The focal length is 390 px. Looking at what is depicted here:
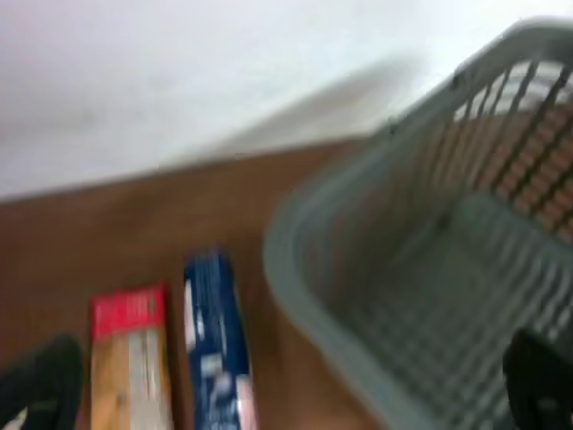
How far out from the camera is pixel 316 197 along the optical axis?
0.293 m

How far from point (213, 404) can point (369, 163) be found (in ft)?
0.958

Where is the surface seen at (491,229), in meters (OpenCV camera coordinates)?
(0.303, 0.022, 0.552)

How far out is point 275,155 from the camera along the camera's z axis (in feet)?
2.278

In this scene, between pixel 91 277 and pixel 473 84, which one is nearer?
pixel 473 84

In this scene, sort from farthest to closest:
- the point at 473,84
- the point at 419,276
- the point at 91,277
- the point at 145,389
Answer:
1. the point at 91,277
2. the point at 419,276
3. the point at 145,389
4. the point at 473,84

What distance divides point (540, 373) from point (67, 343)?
10.5 cm

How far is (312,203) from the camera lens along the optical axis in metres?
0.291

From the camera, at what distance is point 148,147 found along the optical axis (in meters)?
0.613

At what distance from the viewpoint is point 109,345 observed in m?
0.487

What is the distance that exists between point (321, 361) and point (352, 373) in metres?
0.287

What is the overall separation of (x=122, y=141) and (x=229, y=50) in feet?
0.713

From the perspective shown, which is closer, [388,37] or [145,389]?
[145,389]

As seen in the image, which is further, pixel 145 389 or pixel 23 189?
pixel 23 189

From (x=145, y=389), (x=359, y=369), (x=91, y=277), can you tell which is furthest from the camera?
(x=91, y=277)

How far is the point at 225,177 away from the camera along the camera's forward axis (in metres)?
0.673

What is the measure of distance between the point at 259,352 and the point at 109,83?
15.70 inches

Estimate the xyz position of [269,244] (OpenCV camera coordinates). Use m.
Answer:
(-0.012, 0.021, 0.274)

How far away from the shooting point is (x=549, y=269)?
20.11 inches

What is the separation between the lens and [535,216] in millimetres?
552

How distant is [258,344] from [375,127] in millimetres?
408

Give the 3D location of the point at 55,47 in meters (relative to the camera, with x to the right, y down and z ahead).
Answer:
(-0.268, -0.195, 0.467)

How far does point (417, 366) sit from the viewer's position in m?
0.452
